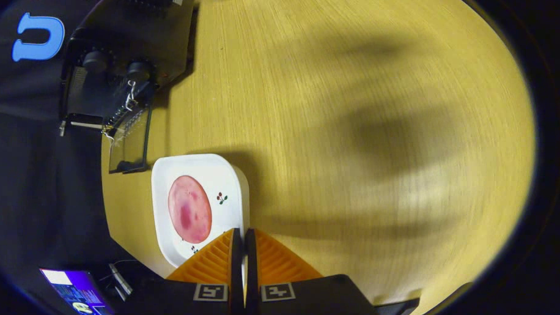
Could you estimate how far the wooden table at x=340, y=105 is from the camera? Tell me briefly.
The wooden table at x=340, y=105 sits about 15.8 cm away.

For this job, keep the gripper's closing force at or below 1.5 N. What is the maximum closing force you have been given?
1.5 N

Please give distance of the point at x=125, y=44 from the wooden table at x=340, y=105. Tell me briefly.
It comes to 26.1 cm.

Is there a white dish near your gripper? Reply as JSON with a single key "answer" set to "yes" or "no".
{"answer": "yes"}

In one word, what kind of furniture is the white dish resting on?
Table

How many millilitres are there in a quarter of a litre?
250 millilitres

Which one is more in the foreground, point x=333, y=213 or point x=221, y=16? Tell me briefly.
Pretty sure it's point x=333, y=213.

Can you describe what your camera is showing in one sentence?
My orange-and-black gripper is over a wood-grain surface next to a white dish holding a round pinkish-red item, with a dark device nearby and a lit screen in the corner.

